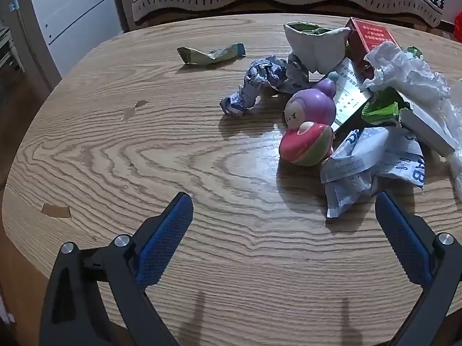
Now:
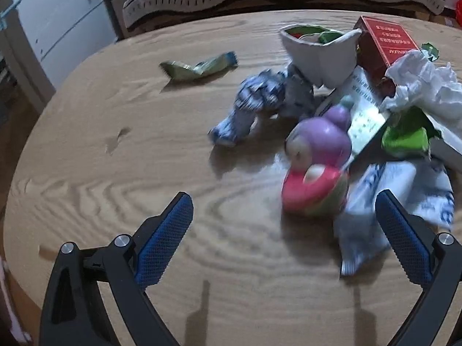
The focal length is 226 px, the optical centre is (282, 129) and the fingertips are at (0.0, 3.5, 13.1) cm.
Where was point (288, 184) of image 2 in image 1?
[284, 140]
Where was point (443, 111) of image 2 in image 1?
[415, 93]
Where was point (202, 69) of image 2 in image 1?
[215, 55]
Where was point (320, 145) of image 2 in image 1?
[311, 106]
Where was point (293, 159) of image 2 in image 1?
[289, 121]
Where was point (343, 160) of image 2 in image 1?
[329, 120]
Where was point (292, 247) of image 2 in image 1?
[286, 195]
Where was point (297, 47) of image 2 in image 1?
[297, 37]
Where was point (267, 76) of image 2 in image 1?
[272, 60]
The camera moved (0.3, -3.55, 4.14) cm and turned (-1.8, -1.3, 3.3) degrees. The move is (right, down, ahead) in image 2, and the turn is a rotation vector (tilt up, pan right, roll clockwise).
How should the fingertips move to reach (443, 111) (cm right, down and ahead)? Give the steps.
In image 1: (415, 93)
Lens distortion: too large to triangulate
Estimated depth ≈ 14.5 cm
Right of the camera ≈ 12.7 cm
Down from the camera ≈ -1.4 cm
Offset = (right, down, depth) − fingertips = (12.7, -1.4, 14.5) − (0.0, 3.5, 13.1) = (12.7, -4.9, 1.4) cm
Would the fingertips close on that exact spot? no
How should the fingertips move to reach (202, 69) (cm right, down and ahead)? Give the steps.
In image 1: (215, 55)
Lens distortion: small
With the camera's turn undone = (215, 55) rotated by (1.8, 1.3, -3.3) degrees = (216, 51)
Disparity in y = 51 − 69 = -18 px
Pixels from centre = 51 − 129 = -78 px
Depth = (focal length × move down − pixels from centre × move ahead) / disparity = (226 × (-3.55) − (-78) × 4.14) / (-18) = (-802.3 − (-322.92)) / (-18) = -479.38 / (-18) = 26.6 cm
Right of the camera ≈ -10.0 cm
Down from the camera ≈ -7.6 cm
Offset = (right, down, depth) − fingertips = (-10.0, -7.6, 26.6) − (0.0, 3.5, 13.1) = (-10.0, -11.1, 13.5) cm
Would the fingertips close on that exact spot? no
